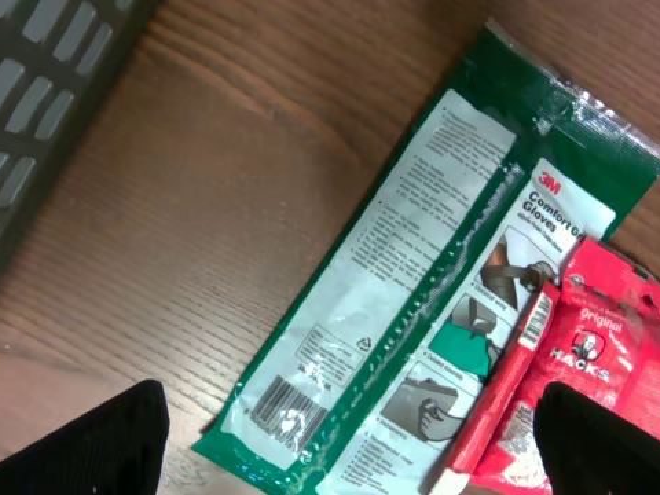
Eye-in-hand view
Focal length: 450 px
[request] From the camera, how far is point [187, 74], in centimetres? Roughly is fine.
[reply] 27 centimetres
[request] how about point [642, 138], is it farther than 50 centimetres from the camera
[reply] No
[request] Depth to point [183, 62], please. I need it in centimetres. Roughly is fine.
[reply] 27 centimetres
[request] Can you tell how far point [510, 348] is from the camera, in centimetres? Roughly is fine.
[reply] 25 centimetres
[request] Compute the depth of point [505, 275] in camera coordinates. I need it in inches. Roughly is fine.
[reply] 10 inches
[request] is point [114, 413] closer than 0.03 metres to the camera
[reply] No
